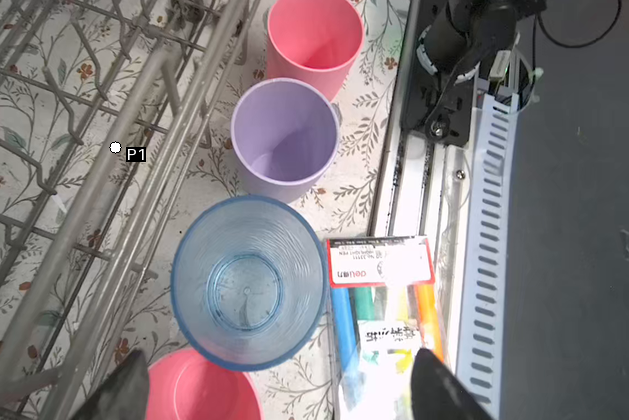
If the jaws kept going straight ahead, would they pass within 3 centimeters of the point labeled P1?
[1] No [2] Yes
[1]
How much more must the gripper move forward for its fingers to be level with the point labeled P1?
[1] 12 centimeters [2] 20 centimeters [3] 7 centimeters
[3]
